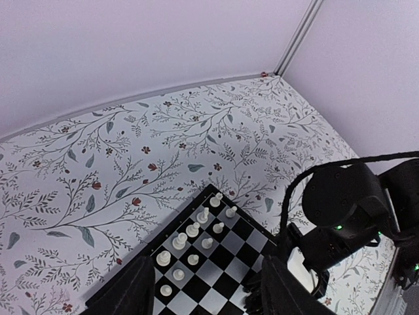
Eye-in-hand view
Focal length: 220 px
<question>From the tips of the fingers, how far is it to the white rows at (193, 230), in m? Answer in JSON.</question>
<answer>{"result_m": 0.23}</answer>
